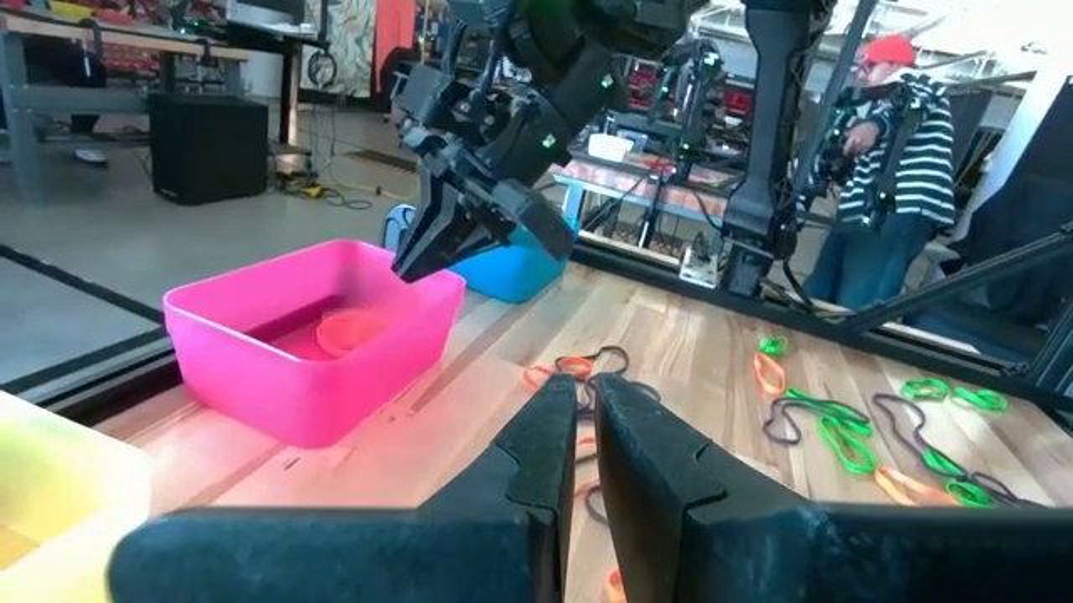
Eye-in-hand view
Estimate the camera's range to the yellow basket at (x=76, y=476). (in centimetres) Return JSON.
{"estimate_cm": 21.8}
What's the pink basket at (x=262, y=374)'s width? (in centimetres) Return JSON.
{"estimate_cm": 18.9}
How far is the pink basket at (x=262, y=374) from where the picture was taken? (in centimetres) Return JSON.
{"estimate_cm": 30.3}
